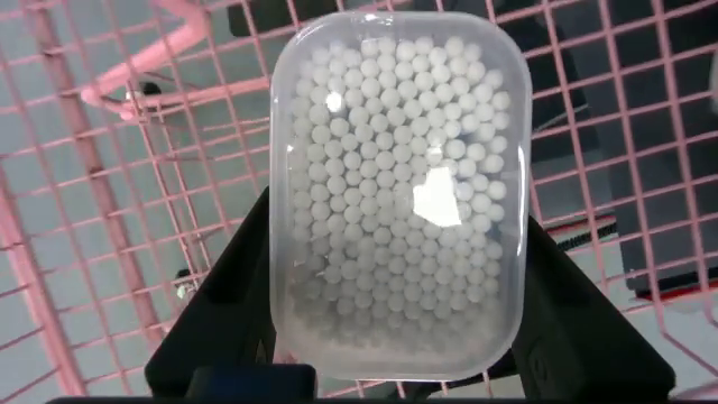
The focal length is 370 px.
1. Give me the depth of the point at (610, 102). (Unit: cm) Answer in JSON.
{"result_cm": 29.4}
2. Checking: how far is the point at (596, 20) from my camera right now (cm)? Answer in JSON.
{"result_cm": 28.7}
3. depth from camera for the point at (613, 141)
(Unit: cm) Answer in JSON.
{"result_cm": 29.9}
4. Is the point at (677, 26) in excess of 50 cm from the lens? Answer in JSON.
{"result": false}
